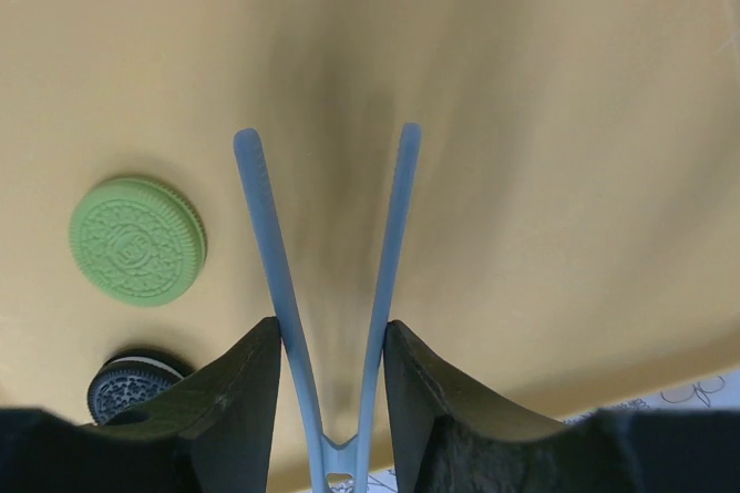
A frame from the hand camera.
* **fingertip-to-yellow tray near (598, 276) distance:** 86 mm
